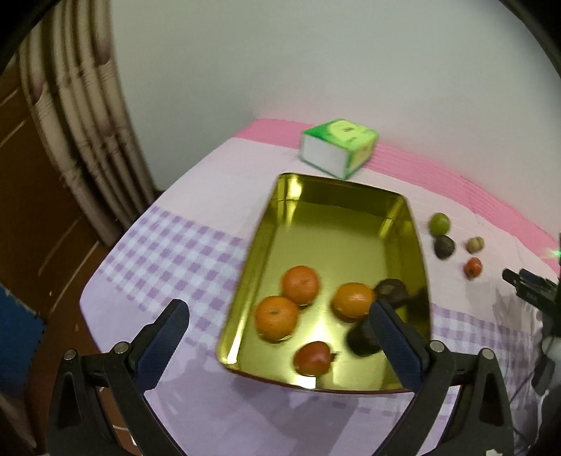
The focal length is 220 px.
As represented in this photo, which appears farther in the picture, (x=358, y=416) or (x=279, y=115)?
(x=279, y=115)

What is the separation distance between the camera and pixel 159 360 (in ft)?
0.224

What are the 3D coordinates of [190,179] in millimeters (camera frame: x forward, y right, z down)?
(347, -156, -103)

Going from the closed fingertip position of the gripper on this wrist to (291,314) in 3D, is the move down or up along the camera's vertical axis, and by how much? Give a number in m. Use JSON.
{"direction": "down", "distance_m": 0.031}

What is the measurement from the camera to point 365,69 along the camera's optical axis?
340 millimetres

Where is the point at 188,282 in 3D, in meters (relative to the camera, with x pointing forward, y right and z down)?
(0.226, -0.103, 0.049)

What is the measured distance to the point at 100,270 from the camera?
228 mm

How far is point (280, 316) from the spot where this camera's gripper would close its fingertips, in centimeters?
5.2

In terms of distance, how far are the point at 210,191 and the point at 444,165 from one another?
0.546 metres

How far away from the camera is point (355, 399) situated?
14.9 centimetres

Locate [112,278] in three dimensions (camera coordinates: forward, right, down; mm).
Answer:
(222, -223, 54)

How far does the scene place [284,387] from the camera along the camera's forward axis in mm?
160

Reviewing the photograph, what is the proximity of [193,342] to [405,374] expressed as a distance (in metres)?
0.188

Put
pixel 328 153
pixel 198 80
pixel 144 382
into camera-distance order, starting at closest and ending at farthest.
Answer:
pixel 144 382
pixel 328 153
pixel 198 80

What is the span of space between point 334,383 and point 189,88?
0.787 metres

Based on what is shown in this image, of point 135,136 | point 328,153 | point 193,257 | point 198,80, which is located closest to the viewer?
point 193,257

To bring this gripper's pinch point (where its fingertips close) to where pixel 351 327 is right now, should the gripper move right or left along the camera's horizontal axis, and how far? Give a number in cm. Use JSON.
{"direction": "right", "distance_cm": 7.2}

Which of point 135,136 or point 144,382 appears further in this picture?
point 135,136

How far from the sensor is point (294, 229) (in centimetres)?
27.2

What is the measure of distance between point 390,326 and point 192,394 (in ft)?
0.594

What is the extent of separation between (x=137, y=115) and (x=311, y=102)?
0.749m

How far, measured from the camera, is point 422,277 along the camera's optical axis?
0.182m

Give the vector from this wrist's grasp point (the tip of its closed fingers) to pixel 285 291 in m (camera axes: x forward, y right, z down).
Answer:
(0.069, 0.006, 0.015)

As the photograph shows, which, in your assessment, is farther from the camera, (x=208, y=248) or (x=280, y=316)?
(x=208, y=248)

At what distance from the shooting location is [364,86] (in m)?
0.374

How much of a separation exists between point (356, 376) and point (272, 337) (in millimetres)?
90

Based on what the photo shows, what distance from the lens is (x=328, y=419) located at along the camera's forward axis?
13.8cm
